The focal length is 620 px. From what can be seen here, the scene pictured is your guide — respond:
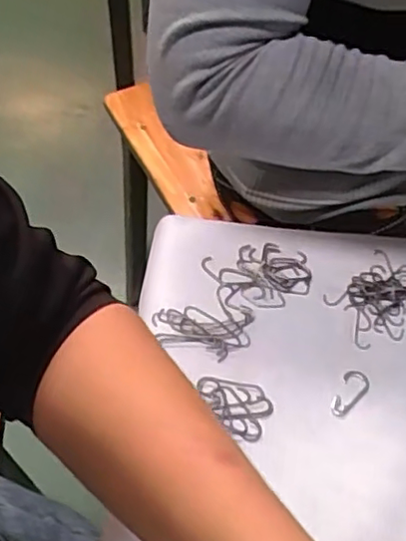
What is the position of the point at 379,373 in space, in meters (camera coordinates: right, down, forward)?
(0.124, 0.072, 0.433)

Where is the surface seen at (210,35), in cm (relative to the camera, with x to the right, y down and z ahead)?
(0.5, -13.7, 36.8)

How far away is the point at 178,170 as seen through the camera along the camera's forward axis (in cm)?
77.9

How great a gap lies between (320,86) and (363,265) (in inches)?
6.48

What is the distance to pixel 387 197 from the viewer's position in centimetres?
63.1

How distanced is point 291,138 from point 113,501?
23.8cm

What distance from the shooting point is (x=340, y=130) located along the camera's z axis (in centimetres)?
37.7

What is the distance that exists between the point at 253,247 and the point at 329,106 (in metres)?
0.14

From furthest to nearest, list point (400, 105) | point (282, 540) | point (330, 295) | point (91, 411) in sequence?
point (330, 295) > point (400, 105) > point (91, 411) > point (282, 540)

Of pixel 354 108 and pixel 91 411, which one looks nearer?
pixel 91 411

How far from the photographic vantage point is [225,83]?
37.8 cm

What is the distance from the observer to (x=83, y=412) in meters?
0.26

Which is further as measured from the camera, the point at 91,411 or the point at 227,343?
the point at 227,343

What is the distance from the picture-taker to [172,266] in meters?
0.49

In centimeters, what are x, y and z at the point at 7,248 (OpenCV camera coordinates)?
(-8.2, -0.9, 26.5)

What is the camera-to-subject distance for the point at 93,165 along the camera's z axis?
1803mm

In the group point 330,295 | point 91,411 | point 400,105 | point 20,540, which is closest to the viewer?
point 91,411

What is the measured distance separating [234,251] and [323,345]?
101mm

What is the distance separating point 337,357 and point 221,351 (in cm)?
8.2

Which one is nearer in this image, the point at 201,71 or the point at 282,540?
the point at 282,540

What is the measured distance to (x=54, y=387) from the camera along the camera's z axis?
0.894 ft

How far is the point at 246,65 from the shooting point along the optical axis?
14.78 inches

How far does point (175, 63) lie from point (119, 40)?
65.3cm
